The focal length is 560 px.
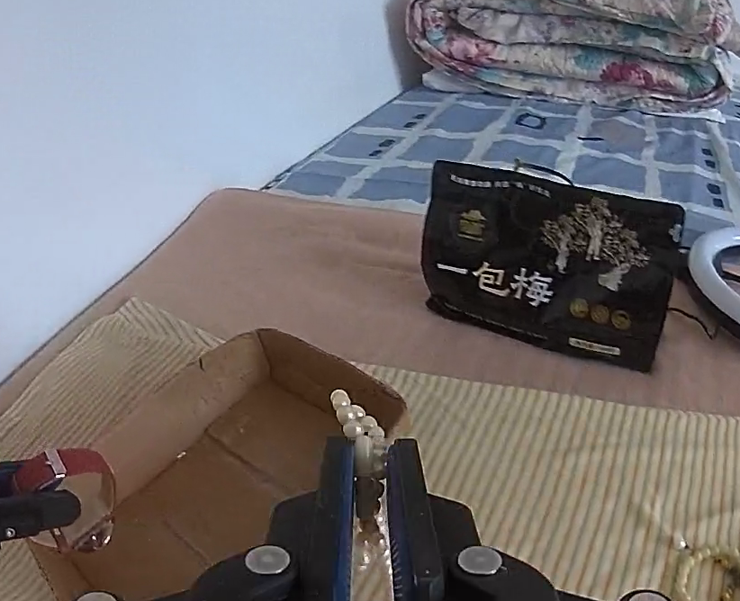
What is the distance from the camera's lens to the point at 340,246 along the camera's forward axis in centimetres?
66.8

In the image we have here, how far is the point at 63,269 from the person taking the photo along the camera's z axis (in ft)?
1.955

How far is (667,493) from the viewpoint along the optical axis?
34.6cm

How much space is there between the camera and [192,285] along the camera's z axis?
635 millimetres

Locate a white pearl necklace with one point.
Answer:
(356, 417)

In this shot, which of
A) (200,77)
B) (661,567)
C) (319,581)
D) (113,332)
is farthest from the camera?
(200,77)

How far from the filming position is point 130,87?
621mm

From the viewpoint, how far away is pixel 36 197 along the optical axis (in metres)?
0.542

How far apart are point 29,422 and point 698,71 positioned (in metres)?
1.268

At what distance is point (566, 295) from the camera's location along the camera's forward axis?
1.522 feet

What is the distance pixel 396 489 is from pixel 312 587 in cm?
3.0

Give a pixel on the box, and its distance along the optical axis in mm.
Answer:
[175,412], 420 mm

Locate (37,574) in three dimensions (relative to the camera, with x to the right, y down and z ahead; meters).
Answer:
(-0.258, 0.213, 0.337)

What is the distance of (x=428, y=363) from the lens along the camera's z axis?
1.624 feet

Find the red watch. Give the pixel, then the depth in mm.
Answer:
(65, 463), 220 mm

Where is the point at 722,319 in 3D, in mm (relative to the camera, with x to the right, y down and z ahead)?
(344, 18, 463)

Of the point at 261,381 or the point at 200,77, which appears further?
the point at 200,77

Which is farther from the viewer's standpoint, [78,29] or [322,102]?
[322,102]

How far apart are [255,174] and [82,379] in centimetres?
47.9

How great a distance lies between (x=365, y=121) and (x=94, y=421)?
83.9 cm
